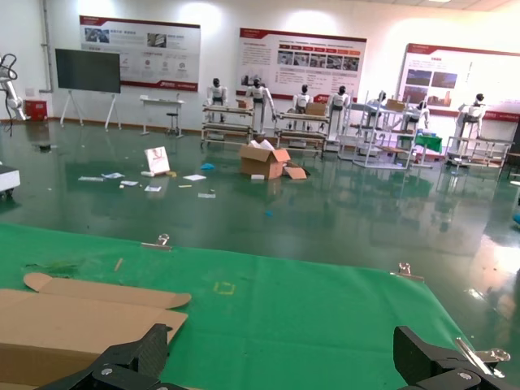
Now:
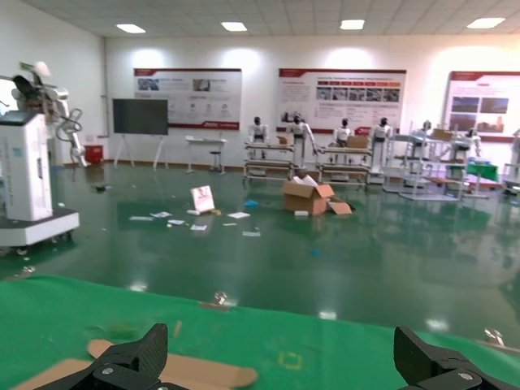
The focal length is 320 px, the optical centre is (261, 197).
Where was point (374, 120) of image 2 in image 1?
[333, 88]
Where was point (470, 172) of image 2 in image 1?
[418, 143]
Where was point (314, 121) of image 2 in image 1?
[275, 86]
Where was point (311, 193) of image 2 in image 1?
[268, 157]
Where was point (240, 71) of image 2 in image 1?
[198, 27]
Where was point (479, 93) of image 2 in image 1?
[432, 66]
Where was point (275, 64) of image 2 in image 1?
[235, 23]
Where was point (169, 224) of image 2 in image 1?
[122, 185]
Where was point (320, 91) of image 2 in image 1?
[281, 55]
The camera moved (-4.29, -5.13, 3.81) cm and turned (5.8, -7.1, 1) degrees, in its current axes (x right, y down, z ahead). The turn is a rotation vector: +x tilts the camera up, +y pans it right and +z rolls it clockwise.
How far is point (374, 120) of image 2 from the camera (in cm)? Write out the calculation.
Match in image 1: (333, 88)
Lens distortion: small
Corrected for the turn = (333, 88) rotated by (-5.8, 7.1, -1) degrees = (372, 118)
Disparity in x = 372 − 374 = -2 px, too small to triangulate
Depth ≈ 677.9 cm
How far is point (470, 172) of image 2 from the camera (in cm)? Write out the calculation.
Match in image 1: (418, 143)
Lens distortion: small
Corrected for the turn = (418, 143) rotated by (-5.8, 7.1, -1) degrees = (467, 170)
Disparity in x = 467 − 470 = -3 px, too small to triangulate
Depth ≈ 588.9 cm
